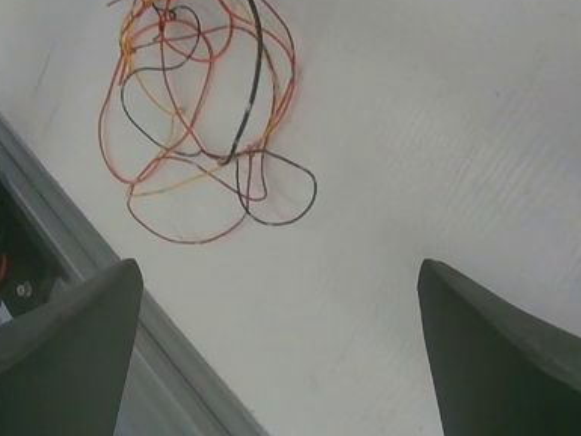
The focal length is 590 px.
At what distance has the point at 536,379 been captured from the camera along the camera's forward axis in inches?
3.23

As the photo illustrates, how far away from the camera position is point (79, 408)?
4.18 inches

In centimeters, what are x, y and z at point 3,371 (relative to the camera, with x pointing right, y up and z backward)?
(-3.9, -2.1, -8.0)

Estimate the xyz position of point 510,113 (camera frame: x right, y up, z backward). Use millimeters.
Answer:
(102, 49, -273)

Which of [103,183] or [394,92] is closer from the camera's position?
[394,92]

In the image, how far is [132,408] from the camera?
1.365 ft

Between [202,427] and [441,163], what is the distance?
0.225 metres

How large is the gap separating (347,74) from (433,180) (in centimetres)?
8.1

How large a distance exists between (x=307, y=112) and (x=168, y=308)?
16.6 centimetres

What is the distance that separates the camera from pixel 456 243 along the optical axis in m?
0.284

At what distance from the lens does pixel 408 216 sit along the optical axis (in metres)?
0.300

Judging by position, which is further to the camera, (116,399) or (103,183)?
(103,183)

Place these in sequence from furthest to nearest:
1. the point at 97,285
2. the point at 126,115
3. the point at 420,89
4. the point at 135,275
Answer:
1. the point at 126,115
2. the point at 420,89
3. the point at 135,275
4. the point at 97,285

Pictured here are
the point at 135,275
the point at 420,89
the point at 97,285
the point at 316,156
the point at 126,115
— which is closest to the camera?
the point at 97,285

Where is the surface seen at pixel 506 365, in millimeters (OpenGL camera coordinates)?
(34, -23, -93)

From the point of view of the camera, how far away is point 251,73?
0.371 m

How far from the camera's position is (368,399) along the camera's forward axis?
1.008ft

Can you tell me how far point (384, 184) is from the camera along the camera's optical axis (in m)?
0.310

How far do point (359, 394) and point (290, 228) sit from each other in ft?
0.330

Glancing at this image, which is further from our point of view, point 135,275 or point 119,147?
point 119,147

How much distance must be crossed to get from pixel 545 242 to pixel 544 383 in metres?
0.197

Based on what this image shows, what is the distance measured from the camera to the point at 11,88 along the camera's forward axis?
55.5 centimetres

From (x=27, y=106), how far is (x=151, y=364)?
11.04 inches
